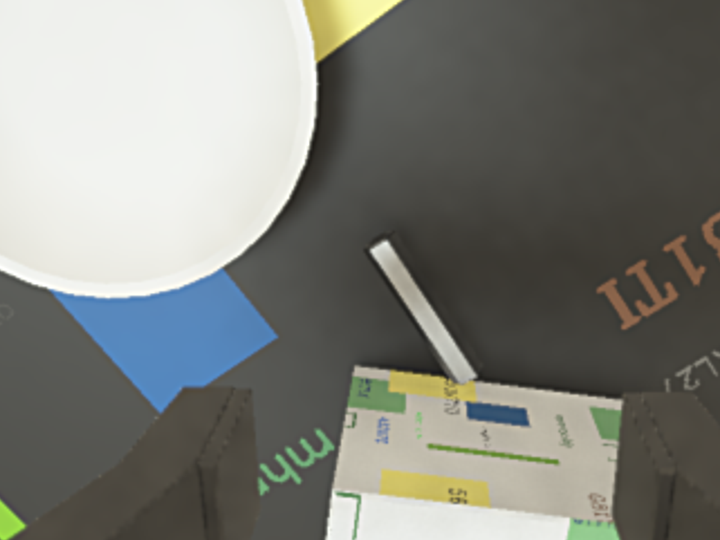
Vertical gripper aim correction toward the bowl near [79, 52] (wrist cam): up
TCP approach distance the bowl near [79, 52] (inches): 3.0
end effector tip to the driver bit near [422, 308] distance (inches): 2.9
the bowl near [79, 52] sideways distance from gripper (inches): left 3.0
